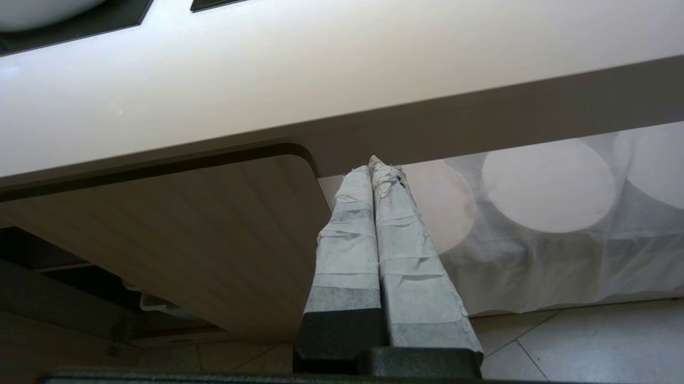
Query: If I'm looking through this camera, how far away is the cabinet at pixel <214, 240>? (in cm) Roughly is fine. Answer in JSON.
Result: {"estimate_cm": 49}
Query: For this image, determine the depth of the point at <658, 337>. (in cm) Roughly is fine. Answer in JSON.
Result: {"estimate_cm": 91}
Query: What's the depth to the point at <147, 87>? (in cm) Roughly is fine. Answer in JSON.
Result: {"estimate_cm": 40}
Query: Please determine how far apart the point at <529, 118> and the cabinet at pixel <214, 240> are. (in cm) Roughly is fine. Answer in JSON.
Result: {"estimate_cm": 43}
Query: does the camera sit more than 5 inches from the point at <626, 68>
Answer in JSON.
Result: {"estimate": true}
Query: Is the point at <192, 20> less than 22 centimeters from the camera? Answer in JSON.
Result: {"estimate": false}
